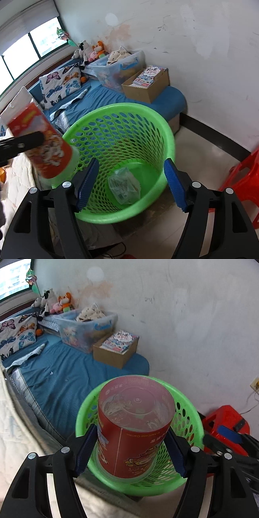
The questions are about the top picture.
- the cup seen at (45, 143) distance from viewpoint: 5.3 in
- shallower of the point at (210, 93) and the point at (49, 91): the point at (210, 93)
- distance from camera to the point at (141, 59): 31.7 in
